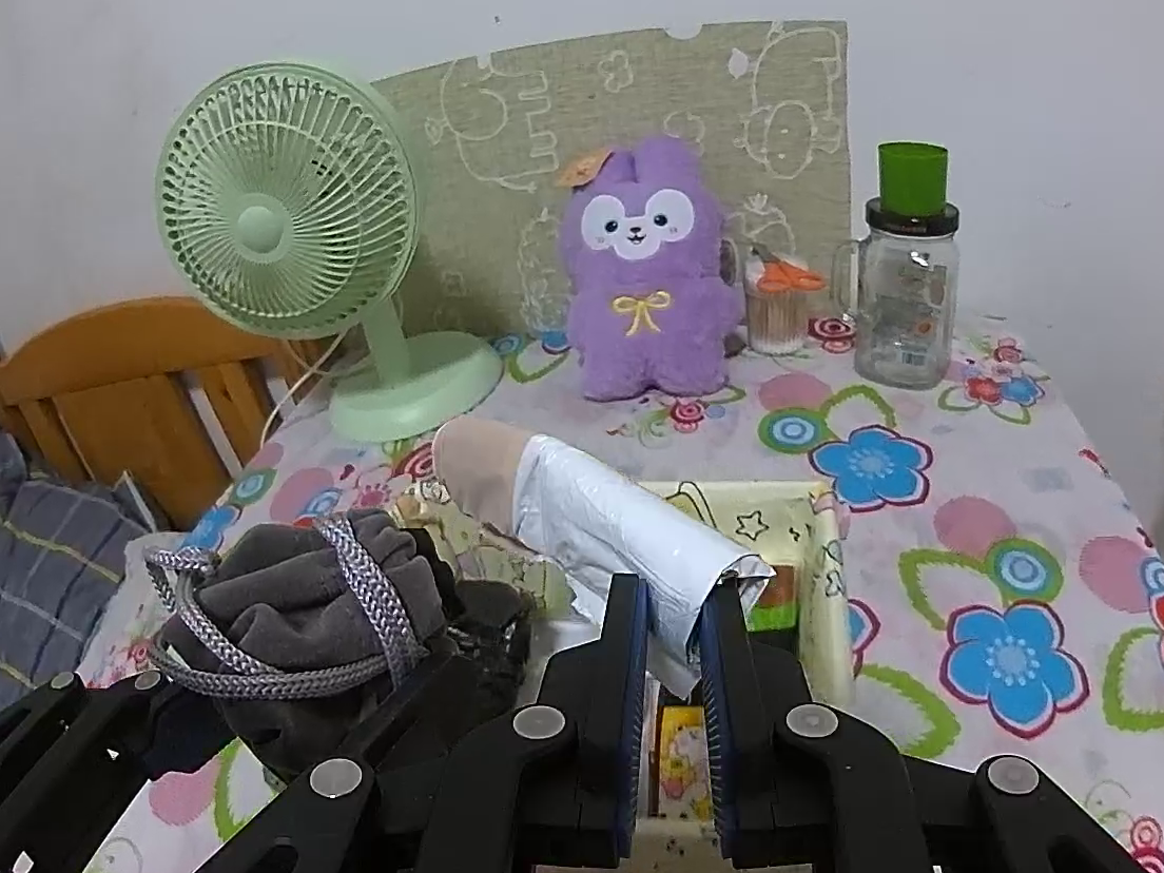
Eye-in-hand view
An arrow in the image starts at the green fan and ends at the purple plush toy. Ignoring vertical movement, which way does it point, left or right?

right

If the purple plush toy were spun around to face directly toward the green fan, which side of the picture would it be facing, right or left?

left

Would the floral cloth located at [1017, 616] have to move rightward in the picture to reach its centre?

no

